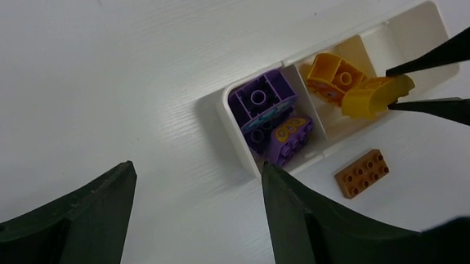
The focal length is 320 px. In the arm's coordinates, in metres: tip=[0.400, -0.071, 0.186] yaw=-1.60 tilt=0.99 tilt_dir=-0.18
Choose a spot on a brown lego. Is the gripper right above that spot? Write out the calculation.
Brown lego: at (369, 168)
Going straight down, the gripper lands at: (164, 167)
Gap right in the picture: about 0.237 m
Gap up in the picture: about -0.003 m
Picture right, in the arm's axes = (cos(yaw), sin(yaw)) = (cos(-1.60), sin(-1.60)) = (-0.029, -1.000)
Picture up, in the arm's axes = (-sin(yaw), cos(yaw)) = (1.000, -0.029)
Move = gap right * picture right + gap up * picture up = 0.237 * (-0.029, -1.000) + (-0.003) * (1.000, -0.029) = (-0.010, -0.237) m
New position = tip + move = (0.400, -0.071) + (-0.010, -0.237) = (0.390, -0.308) m
Length of the move = sqrt((-0.010)^2 + (-0.237)^2) = 0.237 m
Lined up (within 0.02 m)? 0.237 >= 0.02, so no
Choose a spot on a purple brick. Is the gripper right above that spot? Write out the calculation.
Purple brick: at (288, 137)
Going straight down, the gripper lands at: (164, 167)
Gap right in the picture: about 0.112 m
Gap up in the picture: about 0.027 m
Picture right, in the arm's axes = (cos(yaw), sin(yaw)) = (cos(-1.60), sin(-1.60)) = (-0.029, -1.000)
Picture up, in the arm's axes = (-sin(yaw), cos(yaw)) = (1.000, -0.029)
Move = gap right * picture right + gap up * picture up = 0.112 * (-0.029, -1.000) + 0.027 * (1.000, -0.029) = (0.024, -0.113) m
New position = tip + move = (0.400, -0.071) + (0.024, -0.113) = (0.424, -0.184) m
Length of the move = sqrt(0.024^2 + (-0.113)^2) = 0.116 m
Lined up (within 0.02 m)? 0.116 >= 0.02, so no
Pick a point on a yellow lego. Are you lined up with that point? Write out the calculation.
Yellow lego: at (365, 100)
Going straight down, the gripper lands at: (164, 167)
Gap right in the picture: about 0.166 m
Gap up in the picture: about 0.057 m
Picture right, in the arm's axes = (cos(yaw), sin(yaw)) = (cos(-1.60), sin(-1.60)) = (-0.029, -1.000)
Picture up, in the arm's axes = (-sin(yaw), cos(yaw)) = (1.000, -0.029)
Move = gap right * picture right + gap up * picture up = 0.166 * (-0.029, -1.000) + 0.057 * (1.000, -0.029) = (0.052, -0.168) m
New position = tip + move = (0.400, -0.071) + (0.052, -0.168) = (0.452, -0.239) m
Length of the move = sqrt(0.052^2 + (-0.168)^2) = 0.176 m
Lined up (within 0.02 m)? 0.176 >= 0.02, so no
